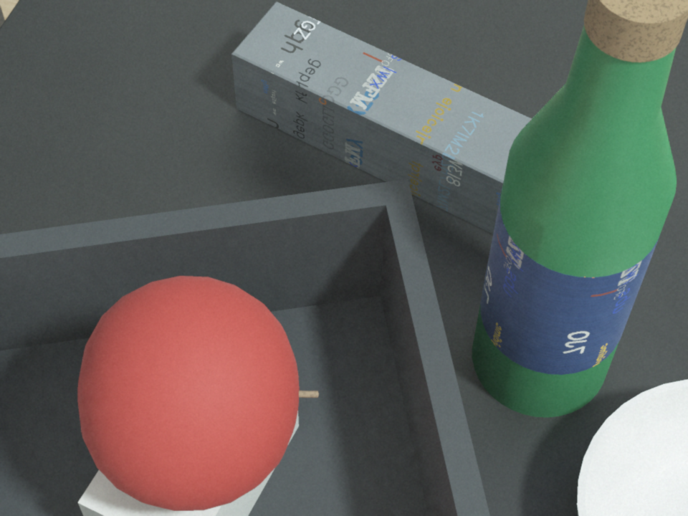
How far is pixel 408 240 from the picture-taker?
52.9 cm

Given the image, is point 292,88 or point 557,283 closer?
point 557,283

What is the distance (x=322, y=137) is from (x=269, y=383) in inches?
8.46

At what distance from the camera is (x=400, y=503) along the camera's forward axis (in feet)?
1.79

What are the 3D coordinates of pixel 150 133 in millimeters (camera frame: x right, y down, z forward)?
(-95, -61, 651)

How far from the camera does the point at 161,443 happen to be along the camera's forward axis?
43.5cm

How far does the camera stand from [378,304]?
59.7 cm

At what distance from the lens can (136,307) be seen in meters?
0.45

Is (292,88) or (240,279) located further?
(292,88)

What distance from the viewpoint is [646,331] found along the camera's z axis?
1.949ft

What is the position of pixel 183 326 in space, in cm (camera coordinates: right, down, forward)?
(-5.3, 2.3, 44.2)

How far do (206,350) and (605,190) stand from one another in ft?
0.47

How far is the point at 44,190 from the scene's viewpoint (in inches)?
24.91

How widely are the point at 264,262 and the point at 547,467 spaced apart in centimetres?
14.7

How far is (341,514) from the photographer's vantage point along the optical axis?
543mm

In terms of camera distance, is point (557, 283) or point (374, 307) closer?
point (557, 283)

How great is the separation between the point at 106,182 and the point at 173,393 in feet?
0.74
